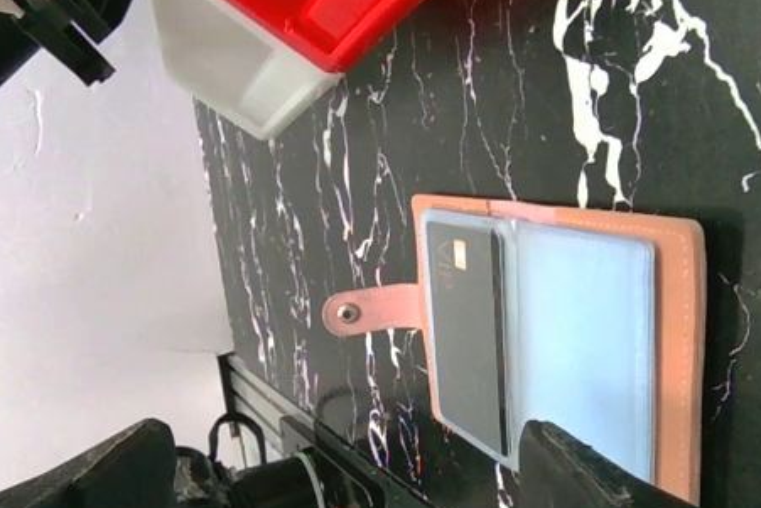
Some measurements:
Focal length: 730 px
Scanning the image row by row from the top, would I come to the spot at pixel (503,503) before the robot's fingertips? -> No.
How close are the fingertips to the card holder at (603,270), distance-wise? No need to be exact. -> The card holder at (603,270) is 10cm away.
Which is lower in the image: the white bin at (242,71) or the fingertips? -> The fingertips are lower in the image.
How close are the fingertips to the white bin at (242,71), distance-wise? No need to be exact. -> The white bin at (242,71) is 29cm away.
